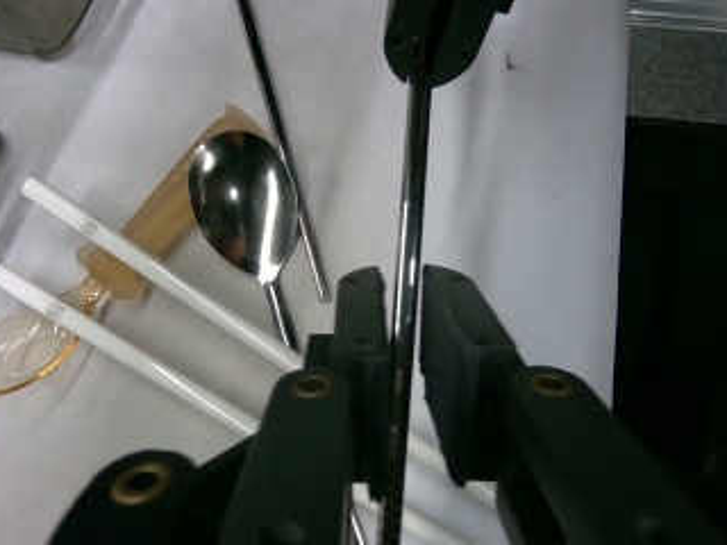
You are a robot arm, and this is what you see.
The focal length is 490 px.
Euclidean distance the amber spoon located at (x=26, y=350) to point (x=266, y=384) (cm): 9
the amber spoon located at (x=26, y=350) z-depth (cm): 17
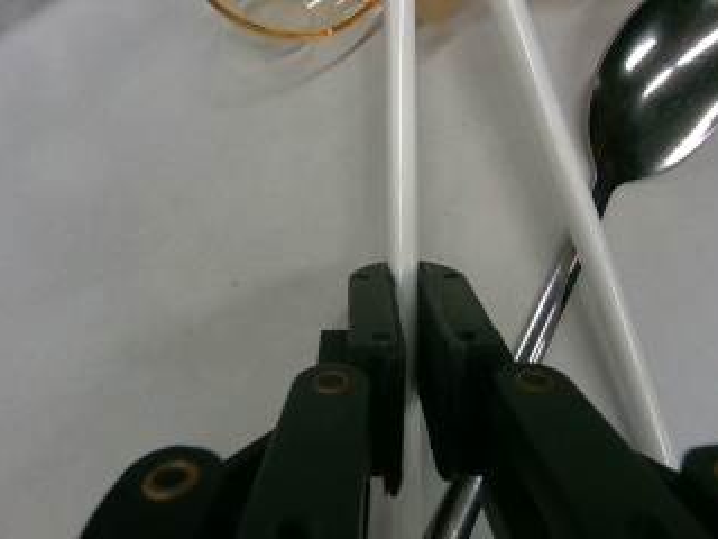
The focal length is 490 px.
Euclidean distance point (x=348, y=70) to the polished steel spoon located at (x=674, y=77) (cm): 8
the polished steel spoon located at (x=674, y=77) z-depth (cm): 11
